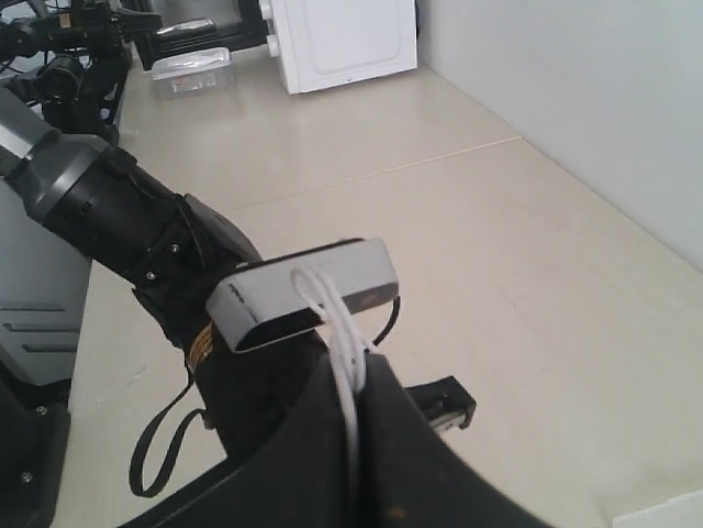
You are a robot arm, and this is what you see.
Q: The spot at pixel [395, 124] — depth? In m, please.
A: 1.013
Q: How far from the camera would you say the spot at pixel [589, 18] is? In m, please.
A: 0.687
Q: Which is farther away in this picture, the spot at pixel [57, 466] or the spot at pixel [511, 42]?
A: spot at pixel [511, 42]
Q: How far does the spot at pixel [366, 213] lie from the point of view of this shot? In m, please.
A: 0.790
Q: What distance separates the spot at pixel [23, 237] from the camera? In m, please.
A: 1.242
